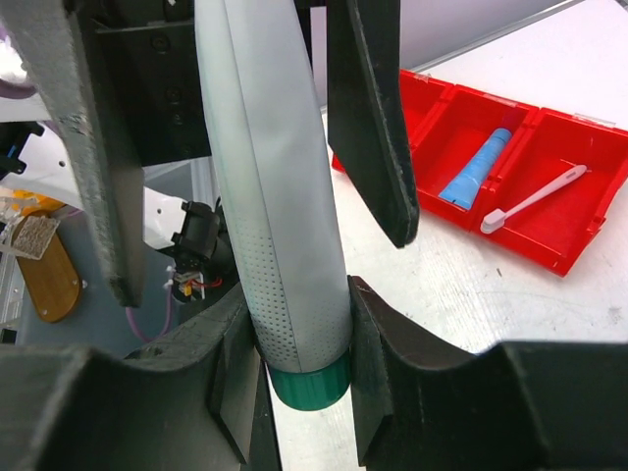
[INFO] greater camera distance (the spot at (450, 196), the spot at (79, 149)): the spot at (450, 196)
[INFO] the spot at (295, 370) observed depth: 4.4in
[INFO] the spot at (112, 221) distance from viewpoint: 3.6in
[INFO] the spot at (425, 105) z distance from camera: 24.2in
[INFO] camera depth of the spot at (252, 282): 4.0in
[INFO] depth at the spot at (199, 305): 24.9in
